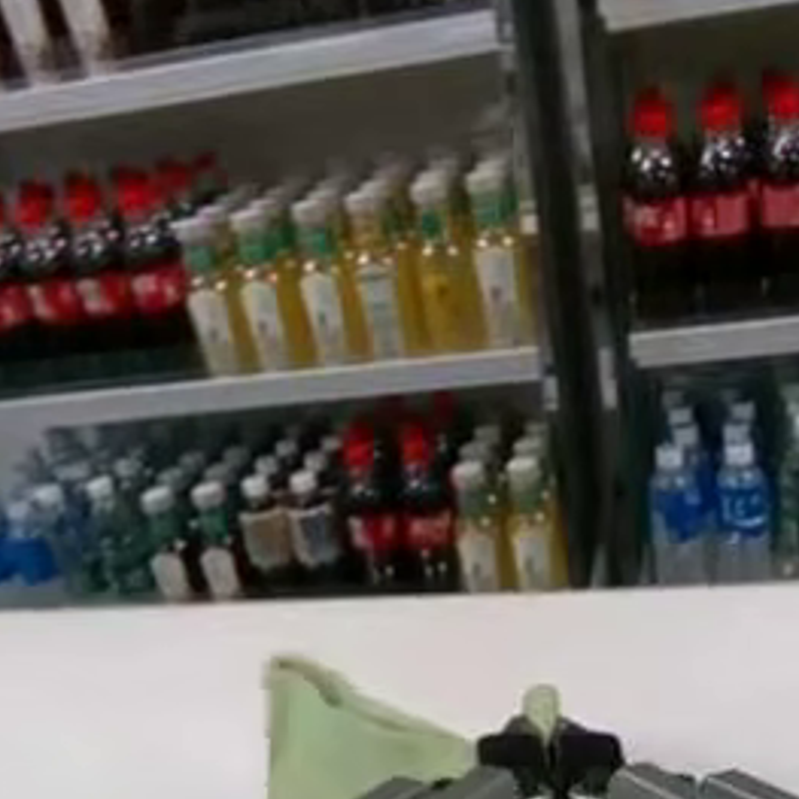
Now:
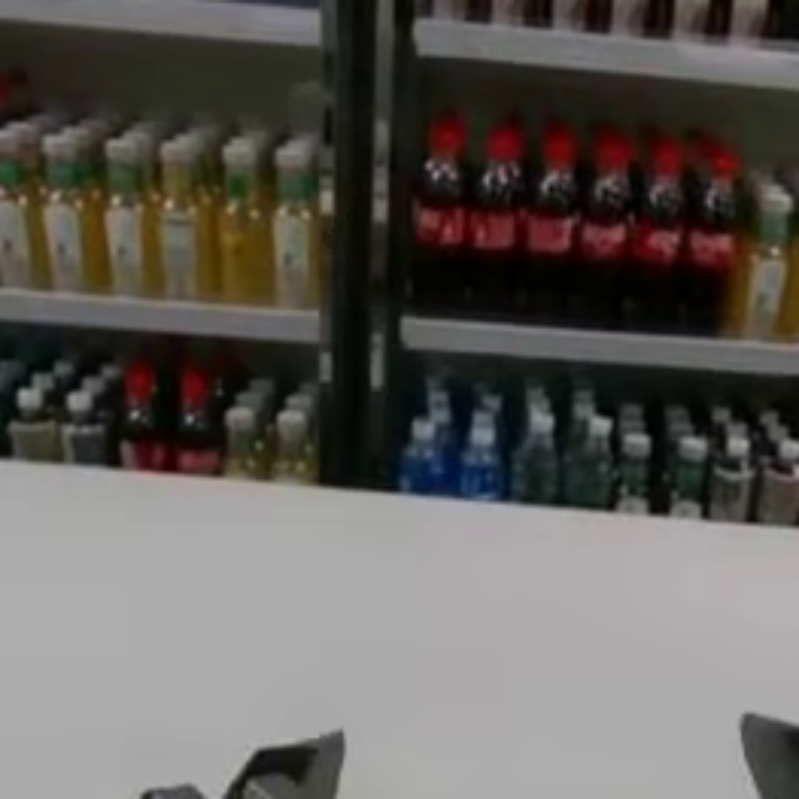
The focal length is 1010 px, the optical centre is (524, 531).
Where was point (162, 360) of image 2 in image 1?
[381, 423]
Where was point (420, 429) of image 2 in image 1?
[665, 457]
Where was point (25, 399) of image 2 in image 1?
[251, 488]
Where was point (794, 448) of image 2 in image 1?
out of view
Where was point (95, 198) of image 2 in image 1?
[289, 268]
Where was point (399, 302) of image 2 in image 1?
[623, 317]
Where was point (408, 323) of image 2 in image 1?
[637, 339]
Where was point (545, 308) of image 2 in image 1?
[795, 293]
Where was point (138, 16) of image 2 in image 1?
[303, 65]
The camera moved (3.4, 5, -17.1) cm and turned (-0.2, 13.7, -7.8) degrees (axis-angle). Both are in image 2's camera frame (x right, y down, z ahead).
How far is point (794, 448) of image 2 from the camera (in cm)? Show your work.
In image 1: out of view, so can't triangulate
Depth by eye ≈ 142.9 cm
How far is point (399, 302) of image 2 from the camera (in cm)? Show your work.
In image 1: (623, 317)
Lens distortion: small
Without the rotation = (623, 317) rotated by (0.2, -13.7, 7.8) degrees = (410, 312)
Parallax in x = 410 − 399 = 11 px
Pixels from centre = 410 − 524 = -114 px
Depth = (focal length × move right − pixels from centre × move ahead) ÷ parallax = (1010 × 3.4 − (-114) × (-17.1)) ÷ 11 = (3434 − 1949.4) ÷ 11 = 1484.6 ÷ 11 = 135.0 cm
